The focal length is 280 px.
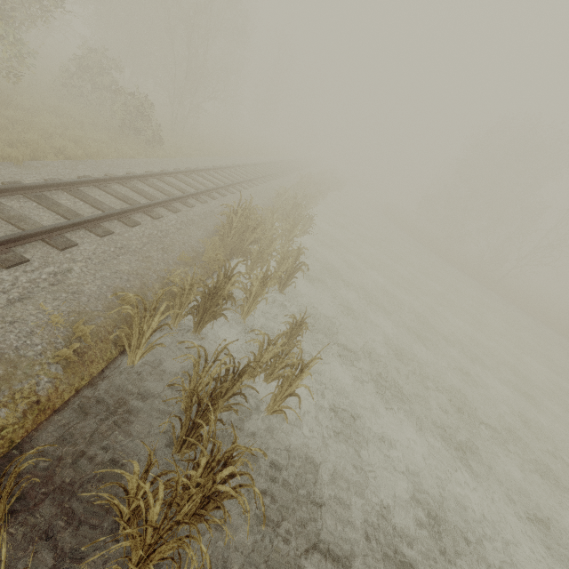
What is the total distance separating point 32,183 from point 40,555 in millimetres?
6973

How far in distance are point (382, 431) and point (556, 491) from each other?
5.83 m

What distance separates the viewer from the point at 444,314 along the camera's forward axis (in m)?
16.5

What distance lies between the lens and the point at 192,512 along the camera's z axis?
335 cm

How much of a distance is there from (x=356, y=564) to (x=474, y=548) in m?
2.82

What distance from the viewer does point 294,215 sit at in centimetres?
1439

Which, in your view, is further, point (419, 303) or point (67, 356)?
point (419, 303)

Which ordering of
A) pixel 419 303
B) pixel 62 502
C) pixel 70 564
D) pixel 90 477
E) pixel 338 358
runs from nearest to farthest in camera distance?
pixel 70 564, pixel 62 502, pixel 90 477, pixel 338 358, pixel 419 303

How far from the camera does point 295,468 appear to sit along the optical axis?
4980 millimetres

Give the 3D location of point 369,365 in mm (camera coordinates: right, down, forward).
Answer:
(2583, 2475, 8656)

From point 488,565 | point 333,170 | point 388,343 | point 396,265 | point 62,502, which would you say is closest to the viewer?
point 62,502

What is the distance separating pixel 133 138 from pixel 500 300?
32.5 meters

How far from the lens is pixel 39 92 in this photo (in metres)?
14.0

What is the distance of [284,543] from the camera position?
4.03m

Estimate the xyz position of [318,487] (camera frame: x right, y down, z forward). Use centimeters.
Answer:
(59, 350, 491)

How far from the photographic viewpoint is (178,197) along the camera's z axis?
9680mm

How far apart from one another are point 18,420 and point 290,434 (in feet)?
13.5

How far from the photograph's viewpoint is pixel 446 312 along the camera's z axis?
17.0 m

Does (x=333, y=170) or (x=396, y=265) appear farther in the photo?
(x=333, y=170)

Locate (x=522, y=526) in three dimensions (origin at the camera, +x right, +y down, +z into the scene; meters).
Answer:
(5.25, 5.35, 6.28)

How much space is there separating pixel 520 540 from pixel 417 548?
3.02 metres

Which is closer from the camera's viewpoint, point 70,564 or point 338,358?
point 70,564
